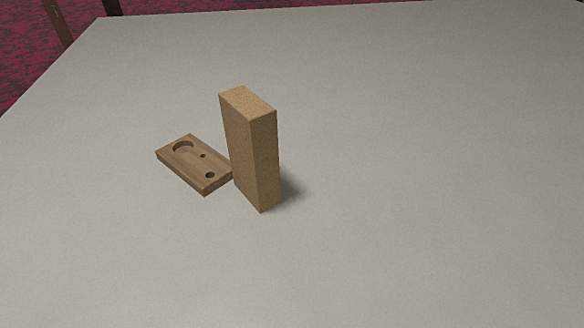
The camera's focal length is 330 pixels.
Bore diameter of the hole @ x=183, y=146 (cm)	2.5
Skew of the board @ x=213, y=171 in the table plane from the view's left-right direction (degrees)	43
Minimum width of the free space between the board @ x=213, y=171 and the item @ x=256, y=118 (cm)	0.8
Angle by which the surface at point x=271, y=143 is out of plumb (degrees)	0
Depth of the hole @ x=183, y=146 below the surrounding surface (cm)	0.8
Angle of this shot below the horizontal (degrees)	41
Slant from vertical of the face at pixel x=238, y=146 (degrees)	0
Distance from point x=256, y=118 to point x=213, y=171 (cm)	12.5
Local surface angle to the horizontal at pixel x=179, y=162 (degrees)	1
